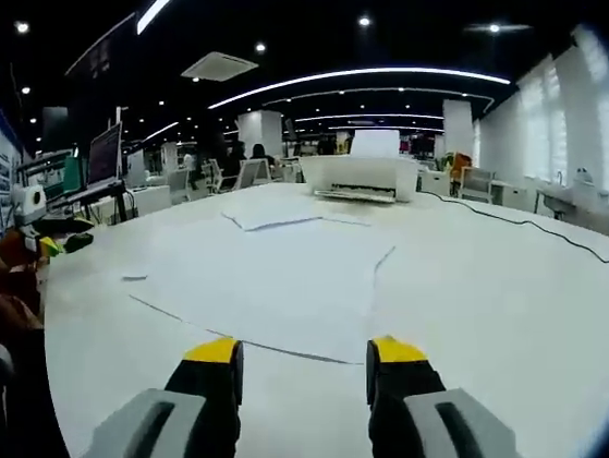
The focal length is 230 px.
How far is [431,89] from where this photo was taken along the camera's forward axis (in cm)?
385.3

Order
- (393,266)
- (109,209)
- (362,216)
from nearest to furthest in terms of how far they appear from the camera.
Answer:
1. (393,266)
2. (362,216)
3. (109,209)

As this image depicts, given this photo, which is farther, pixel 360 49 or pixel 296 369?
pixel 360 49

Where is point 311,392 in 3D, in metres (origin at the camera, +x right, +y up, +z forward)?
(0.004, -0.108, 0.124)

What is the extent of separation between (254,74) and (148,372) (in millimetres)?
4924

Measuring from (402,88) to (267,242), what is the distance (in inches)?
215.00

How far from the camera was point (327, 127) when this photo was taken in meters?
5.603

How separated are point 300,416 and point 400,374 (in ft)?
0.268

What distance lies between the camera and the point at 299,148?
12.403ft

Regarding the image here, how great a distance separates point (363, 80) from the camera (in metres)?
4.135

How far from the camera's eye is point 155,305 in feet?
0.697

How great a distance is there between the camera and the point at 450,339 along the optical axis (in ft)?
0.498

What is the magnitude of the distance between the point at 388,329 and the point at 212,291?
0.195 meters

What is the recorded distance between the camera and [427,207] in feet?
2.071

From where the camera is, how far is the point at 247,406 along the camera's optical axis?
0.112m

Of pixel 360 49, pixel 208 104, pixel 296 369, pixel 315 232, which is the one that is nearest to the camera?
pixel 296 369

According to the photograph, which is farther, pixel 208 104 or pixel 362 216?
pixel 208 104

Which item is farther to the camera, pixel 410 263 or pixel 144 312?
pixel 410 263

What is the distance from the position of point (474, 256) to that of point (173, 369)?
16.62 inches

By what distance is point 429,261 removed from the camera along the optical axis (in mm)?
298

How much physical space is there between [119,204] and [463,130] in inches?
240.36

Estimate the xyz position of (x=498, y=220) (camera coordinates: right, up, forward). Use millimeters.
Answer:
(568, 32, 493)

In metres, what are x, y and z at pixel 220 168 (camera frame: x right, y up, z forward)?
(-1.506, 1.101, 3.844)
